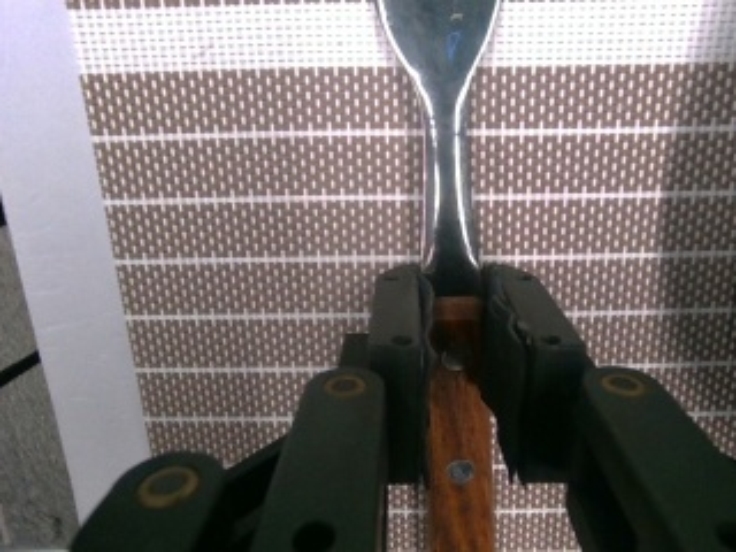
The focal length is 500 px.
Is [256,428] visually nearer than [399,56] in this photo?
No

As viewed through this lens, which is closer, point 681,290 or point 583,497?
point 583,497

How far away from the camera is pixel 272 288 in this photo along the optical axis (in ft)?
0.374

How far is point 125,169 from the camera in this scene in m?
0.109

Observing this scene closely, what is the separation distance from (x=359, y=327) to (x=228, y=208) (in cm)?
3.8

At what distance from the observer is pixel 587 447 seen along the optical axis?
0.213 feet

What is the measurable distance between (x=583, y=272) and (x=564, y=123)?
0.031 metres

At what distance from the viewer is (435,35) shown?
0.093 metres

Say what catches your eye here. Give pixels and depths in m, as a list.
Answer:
- fork (447, 148): 0.098 m

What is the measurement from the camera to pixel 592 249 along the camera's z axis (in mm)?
102

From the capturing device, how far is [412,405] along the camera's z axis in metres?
0.072

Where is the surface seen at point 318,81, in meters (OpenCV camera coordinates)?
(-0.010, -0.039, 0.100)

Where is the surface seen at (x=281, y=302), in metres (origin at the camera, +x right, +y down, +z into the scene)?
(-0.019, 0.006, 0.115)

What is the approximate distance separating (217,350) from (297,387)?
0.067 ft

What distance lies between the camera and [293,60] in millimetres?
99

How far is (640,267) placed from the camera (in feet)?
0.334

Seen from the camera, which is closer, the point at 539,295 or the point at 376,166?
the point at 539,295

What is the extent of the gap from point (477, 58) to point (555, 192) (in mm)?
31
